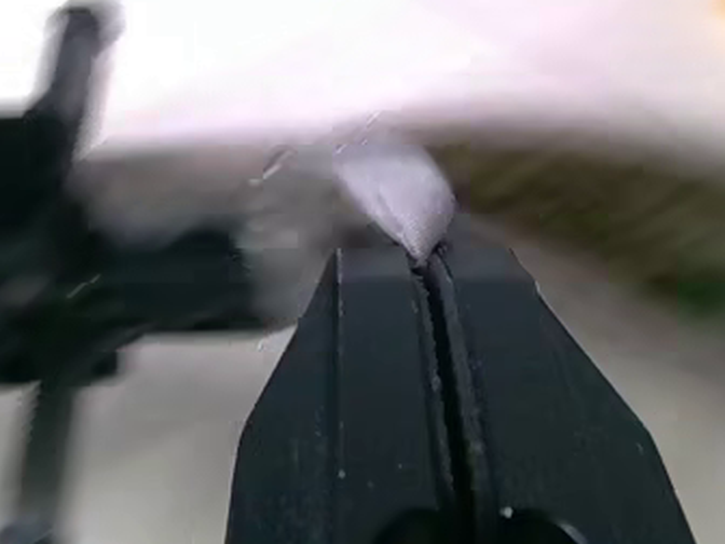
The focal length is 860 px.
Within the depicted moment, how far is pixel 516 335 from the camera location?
73 mm

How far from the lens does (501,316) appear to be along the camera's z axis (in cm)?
7.5

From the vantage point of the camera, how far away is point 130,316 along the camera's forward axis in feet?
0.559

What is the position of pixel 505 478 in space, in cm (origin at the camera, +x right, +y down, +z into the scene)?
(1.0, 1.4, 6.2)

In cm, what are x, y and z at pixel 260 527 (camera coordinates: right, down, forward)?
(-0.7, 1.7, 6.0)

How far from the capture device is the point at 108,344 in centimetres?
17.5

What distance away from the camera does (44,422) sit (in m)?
0.174

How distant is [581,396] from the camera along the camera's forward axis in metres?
0.068

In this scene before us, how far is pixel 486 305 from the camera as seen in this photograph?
76mm

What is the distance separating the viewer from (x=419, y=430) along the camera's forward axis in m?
0.064

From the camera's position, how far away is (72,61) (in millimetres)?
193

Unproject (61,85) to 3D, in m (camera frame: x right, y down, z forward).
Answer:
(-0.068, -0.042, 0.185)
